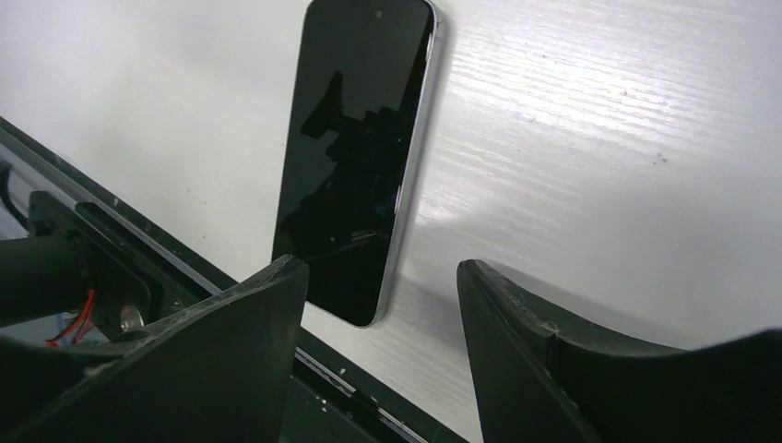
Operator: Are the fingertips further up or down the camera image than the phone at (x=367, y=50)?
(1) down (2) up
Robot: 1
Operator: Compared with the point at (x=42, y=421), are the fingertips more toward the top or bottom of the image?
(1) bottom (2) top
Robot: 2
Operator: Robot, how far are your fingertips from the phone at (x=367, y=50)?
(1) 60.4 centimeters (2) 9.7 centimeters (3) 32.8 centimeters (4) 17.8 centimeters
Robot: 2
